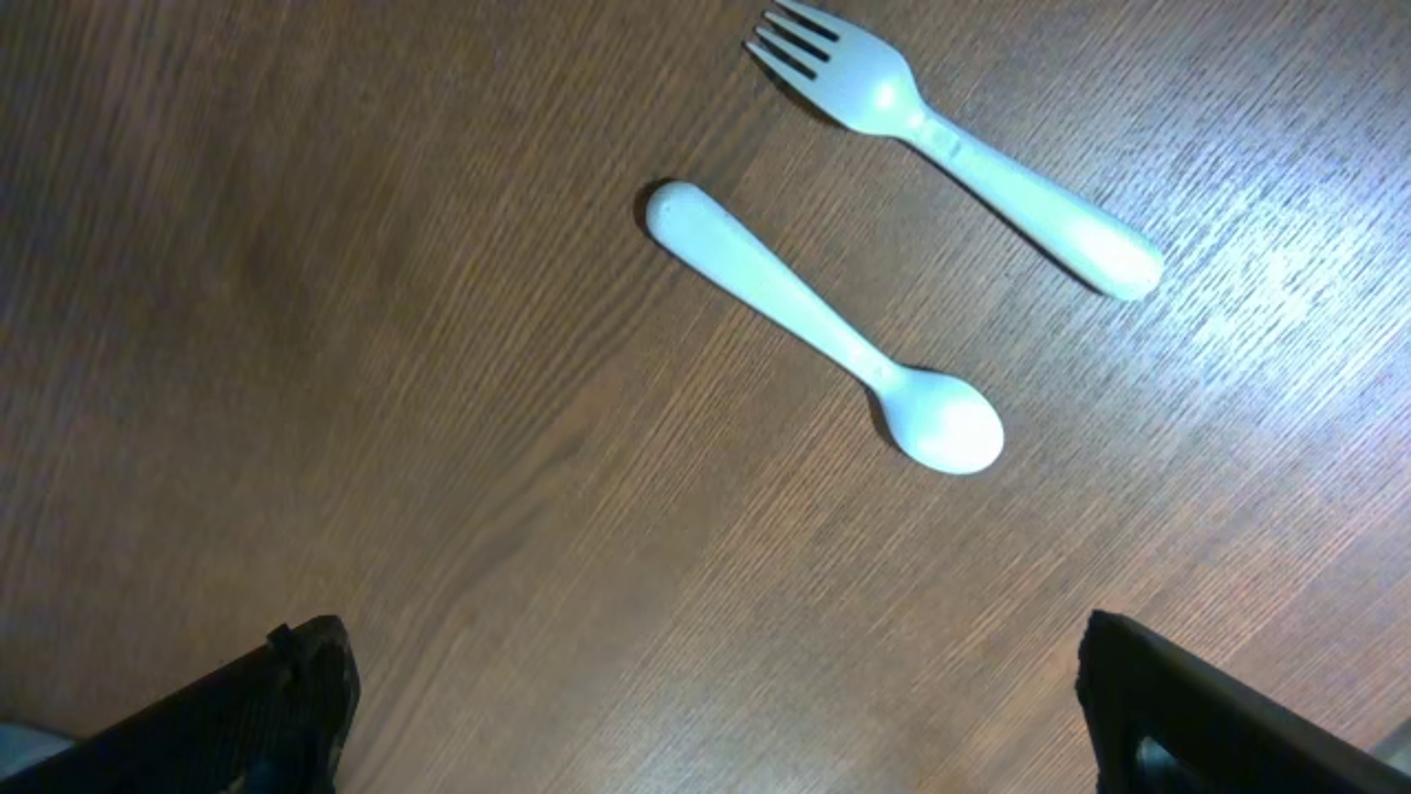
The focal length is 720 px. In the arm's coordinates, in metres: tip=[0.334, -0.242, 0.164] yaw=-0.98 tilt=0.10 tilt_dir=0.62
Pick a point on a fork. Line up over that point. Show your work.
Fork: at (849, 73)
Going straight down, the gripper lands at: (703, 334)
Offset right in the picture ≈ 0.044 m
Offset up in the picture ≈ 0.086 m
Picture right, in the arm's axes = (cos(yaw), sin(yaw)) = (cos(-0.98), sin(-0.98)) = (0.557, -0.830)
Picture up, in the arm's axes = (-sin(yaw), cos(yaw)) = (0.830, 0.557)
Move = offset right × picture right + offset up × picture up = 0.044 × (0.557, -0.830) + 0.086 × (0.830, 0.557) = (0.096, 0.011) m
New position = tip + move = (0.334, -0.242) + (0.096, 0.011) = (0.430, -0.231) m
Length of the move = √(0.096² + 0.011²) = 0.097 m
Lined up already (within 0.02 m)? 0.097 ≥ 0.02, so no
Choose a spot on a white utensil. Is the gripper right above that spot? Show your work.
White utensil: at (942, 420)
Going straight down, the gripper lands at: (703, 334)
Offset right in the picture ≈ 0.086 m
Offset up in the picture ≈ -0.029 m
Picture right, in the arm's axes = (cos(yaw), sin(yaw)) = (cos(-0.98), sin(-0.98)) = (0.557, -0.830)
Picture up, in the arm's axes = (-sin(yaw), cos(yaw)) = (0.830, 0.557)
Move = offset right × picture right + offset up × picture up = 0.086 × (0.557, -0.830) + (-0.029) × (0.830, 0.557) = (0.024, -0.088) m
New position = tip + move = (0.334, -0.242) + (0.024, -0.088) = (0.358, -0.330) m
Length of the move = √(0.024² + (-0.088)²) = 0.091 m
Lined up (within 0.02 m)? 0.091 ≥ 0.02, so no
